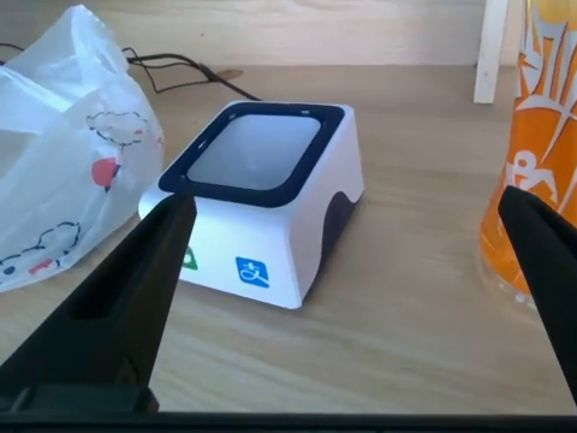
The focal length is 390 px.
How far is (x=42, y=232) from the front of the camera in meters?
0.229

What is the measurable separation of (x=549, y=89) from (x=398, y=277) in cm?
12.5

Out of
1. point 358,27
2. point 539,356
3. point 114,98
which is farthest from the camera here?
point 358,27

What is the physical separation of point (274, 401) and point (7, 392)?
14.0 cm

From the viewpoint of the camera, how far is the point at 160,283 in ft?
0.315

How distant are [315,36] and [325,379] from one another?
0.474 m

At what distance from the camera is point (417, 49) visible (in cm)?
47.9

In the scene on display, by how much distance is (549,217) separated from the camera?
9.8 cm

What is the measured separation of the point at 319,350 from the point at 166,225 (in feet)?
0.414

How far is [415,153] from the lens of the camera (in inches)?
12.87

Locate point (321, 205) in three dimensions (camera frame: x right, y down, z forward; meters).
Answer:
(0.019, -0.006, 0.217)

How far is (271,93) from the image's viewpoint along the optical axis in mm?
498

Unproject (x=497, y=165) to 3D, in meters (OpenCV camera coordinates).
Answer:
(0.160, -0.039, 0.288)

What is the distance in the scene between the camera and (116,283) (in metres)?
0.088

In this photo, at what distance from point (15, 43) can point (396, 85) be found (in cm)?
67.4

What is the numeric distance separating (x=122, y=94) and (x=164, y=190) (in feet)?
0.496

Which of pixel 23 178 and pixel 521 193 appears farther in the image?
pixel 23 178

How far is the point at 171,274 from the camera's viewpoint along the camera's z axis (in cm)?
10.3

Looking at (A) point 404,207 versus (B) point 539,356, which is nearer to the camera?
(B) point 539,356

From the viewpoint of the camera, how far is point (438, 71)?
461 millimetres

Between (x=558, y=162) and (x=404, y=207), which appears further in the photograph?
(x=404, y=207)

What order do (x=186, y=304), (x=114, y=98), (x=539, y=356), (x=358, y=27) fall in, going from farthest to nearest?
(x=358, y=27) → (x=114, y=98) → (x=186, y=304) → (x=539, y=356)

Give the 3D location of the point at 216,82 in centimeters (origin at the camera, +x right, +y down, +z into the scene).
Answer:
(-9.7, -18.5, 55.6)
